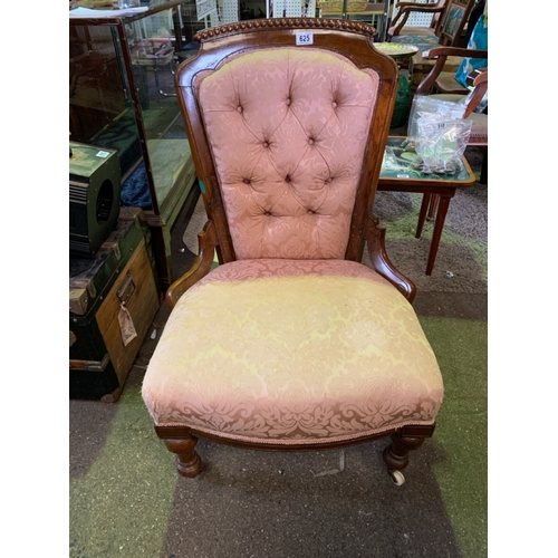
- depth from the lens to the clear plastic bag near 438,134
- about 161.9cm
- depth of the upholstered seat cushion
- about 100.2cm
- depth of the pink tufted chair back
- about 115.0cm
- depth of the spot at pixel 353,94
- about 110.5cm
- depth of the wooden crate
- about 127.0cm
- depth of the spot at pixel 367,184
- about 119.2cm
